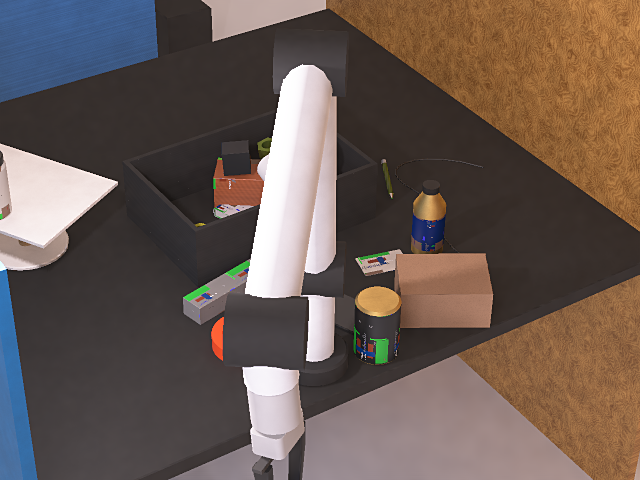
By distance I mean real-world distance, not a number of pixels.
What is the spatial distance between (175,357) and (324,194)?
1.526 ft

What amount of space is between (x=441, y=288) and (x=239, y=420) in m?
0.413

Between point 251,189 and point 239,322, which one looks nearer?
point 239,322

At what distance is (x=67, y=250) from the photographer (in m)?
2.570

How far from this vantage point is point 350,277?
8.253ft

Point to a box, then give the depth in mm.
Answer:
(443,290), 2373 mm

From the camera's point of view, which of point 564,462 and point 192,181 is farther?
point 564,462

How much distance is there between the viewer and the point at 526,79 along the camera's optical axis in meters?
2.784

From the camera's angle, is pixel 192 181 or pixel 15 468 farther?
pixel 192 181

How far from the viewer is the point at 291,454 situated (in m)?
1.824

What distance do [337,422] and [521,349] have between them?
43.3cm

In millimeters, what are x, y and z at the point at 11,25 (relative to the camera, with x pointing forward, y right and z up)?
(3467, -745, 518)

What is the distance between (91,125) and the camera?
2.913 m

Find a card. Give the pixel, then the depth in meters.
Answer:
(378, 262), 2.550 meters

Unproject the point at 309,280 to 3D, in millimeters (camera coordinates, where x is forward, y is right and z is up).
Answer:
(2174, -16, -61)

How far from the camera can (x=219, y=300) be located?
7.918 feet

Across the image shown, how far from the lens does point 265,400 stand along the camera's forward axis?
169.8cm

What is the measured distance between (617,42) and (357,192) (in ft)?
1.739

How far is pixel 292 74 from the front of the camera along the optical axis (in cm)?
183.2
